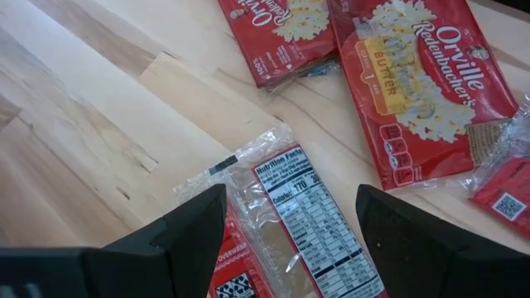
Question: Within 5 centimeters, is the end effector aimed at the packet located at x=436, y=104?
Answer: No.

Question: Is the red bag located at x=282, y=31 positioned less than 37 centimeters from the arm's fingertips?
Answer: Yes.

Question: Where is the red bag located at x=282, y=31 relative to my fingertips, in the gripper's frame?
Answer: Right: 0.1 centimeters; up: 7.0 centimeters; forward: 15.7 centimeters.

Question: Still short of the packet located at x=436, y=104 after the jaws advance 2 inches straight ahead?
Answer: Yes.

